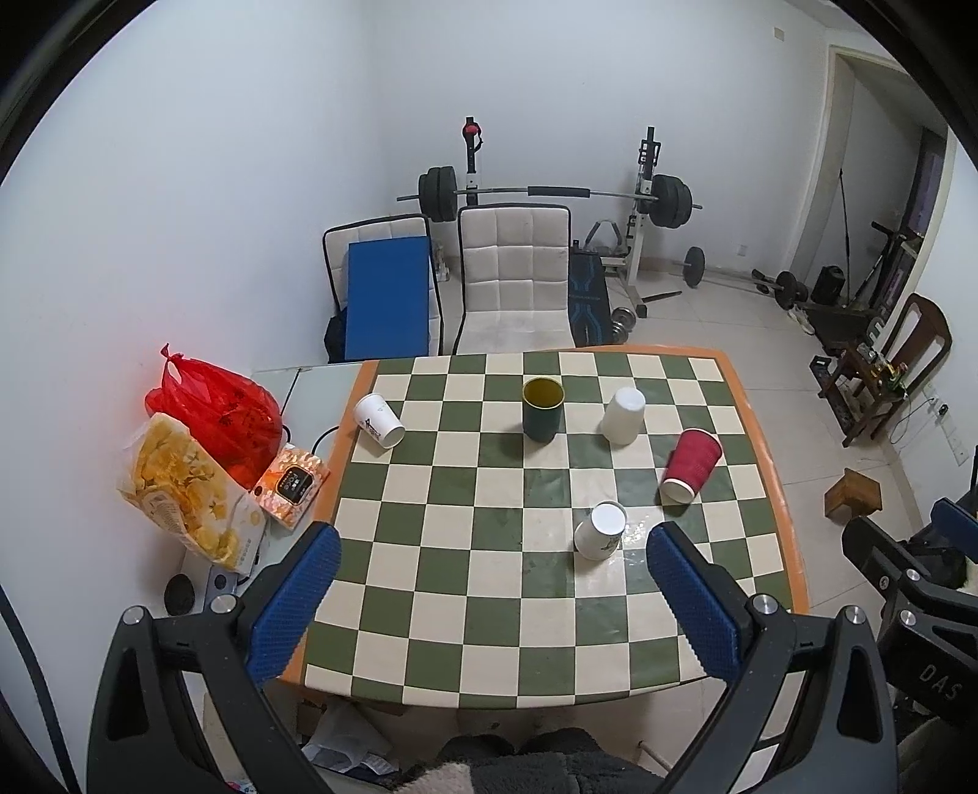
> Which way, right or left in the image, would the printed white cup at pixel (599, 533) be shoved if the plain white cup at pixel (371, 411) were pushed straight into it?
right
> Would pushing the plain white cup at pixel (371, 411) to the left, as seen from the camera, move it toward the dark green cup at pixel (541, 393)?
no
